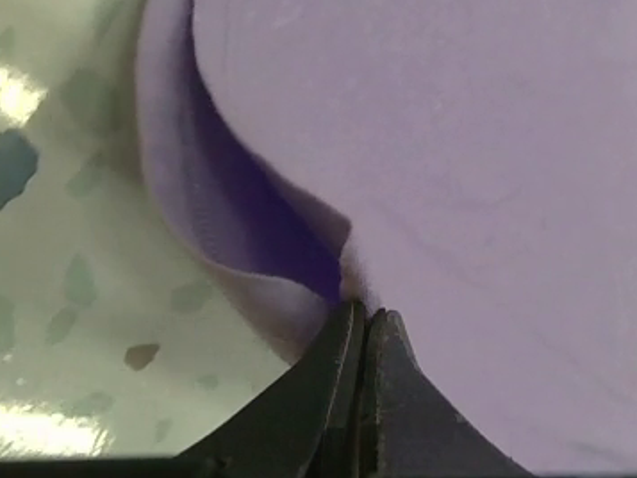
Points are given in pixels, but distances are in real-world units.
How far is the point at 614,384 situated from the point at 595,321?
0.062m

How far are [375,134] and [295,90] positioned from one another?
0.141 feet

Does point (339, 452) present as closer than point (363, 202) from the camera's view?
Yes

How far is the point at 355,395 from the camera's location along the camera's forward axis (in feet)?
0.332

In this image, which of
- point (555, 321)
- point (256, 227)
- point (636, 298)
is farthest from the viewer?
point (636, 298)

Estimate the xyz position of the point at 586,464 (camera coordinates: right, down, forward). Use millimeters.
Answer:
(174, 147, 440)

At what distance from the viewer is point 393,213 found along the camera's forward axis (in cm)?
28.2

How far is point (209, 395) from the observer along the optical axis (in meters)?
0.245

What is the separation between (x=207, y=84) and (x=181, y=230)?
0.045m

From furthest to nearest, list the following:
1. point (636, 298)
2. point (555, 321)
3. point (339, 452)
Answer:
point (636, 298) > point (555, 321) > point (339, 452)

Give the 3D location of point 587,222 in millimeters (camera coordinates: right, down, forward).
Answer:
(157, -10, 391)

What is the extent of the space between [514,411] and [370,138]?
187 mm

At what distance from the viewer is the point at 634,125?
1.325 feet

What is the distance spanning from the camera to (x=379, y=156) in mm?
274

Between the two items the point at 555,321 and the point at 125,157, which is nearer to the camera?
the point at 125,157

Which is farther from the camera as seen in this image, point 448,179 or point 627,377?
point 627,377

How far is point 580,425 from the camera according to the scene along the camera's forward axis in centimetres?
42.8

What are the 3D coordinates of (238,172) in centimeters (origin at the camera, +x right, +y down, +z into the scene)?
(-2.5, -2.1, 22.6)

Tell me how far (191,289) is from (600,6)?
26.8cm

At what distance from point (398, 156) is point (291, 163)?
58 millimetres

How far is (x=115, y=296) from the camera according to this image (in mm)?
217

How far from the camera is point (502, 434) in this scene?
0.364 m

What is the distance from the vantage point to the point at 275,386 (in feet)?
0.330
